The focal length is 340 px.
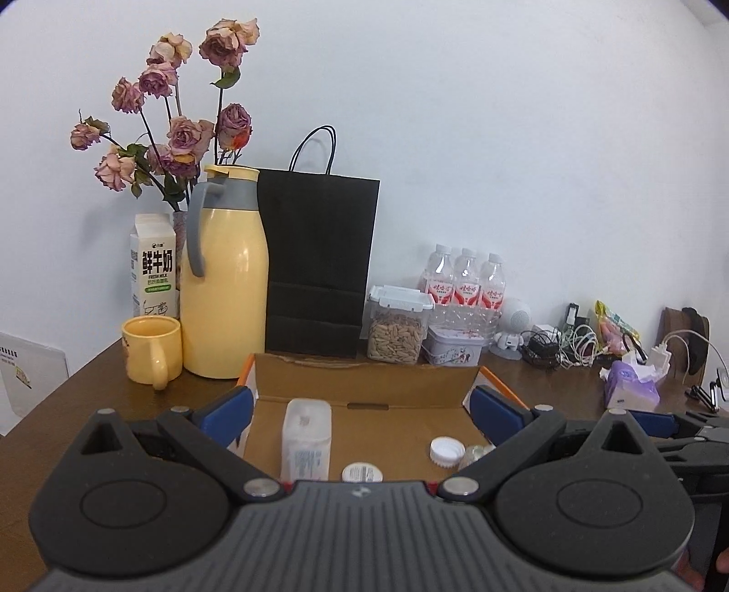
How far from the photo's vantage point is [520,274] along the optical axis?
2.496ft

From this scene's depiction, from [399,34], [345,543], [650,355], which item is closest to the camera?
[345,543]

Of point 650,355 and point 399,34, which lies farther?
point 650,355

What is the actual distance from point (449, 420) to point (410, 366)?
9.9 centimetres

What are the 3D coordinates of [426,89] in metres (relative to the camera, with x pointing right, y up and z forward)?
(0.140, 0.474, 0.631)

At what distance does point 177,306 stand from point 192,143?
0.291 metres

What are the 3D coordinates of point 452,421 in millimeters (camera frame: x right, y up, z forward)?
(127, -165, 451)

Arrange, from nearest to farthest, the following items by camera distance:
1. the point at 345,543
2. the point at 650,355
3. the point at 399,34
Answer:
the point at 345,543, the point at 399,34, the point at 650,355

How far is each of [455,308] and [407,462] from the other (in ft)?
1.349

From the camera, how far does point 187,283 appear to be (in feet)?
1.451

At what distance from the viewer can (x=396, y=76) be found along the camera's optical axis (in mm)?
618

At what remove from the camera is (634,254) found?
0.783m

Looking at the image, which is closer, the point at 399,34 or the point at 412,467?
the point at 412,467

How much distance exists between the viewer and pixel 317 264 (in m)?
0.598

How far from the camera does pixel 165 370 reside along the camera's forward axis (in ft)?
1.267

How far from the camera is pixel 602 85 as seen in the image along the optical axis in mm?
643

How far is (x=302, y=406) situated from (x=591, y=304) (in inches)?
34.13

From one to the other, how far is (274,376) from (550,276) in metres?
0.703

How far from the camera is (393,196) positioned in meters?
0.689

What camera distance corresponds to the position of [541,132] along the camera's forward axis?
675 millimetres

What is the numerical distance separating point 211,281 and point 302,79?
1.588 ft

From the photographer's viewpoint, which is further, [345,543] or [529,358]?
[529,358]

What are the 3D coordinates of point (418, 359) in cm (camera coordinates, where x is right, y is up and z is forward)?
(11.1, -10.8, 66.7)
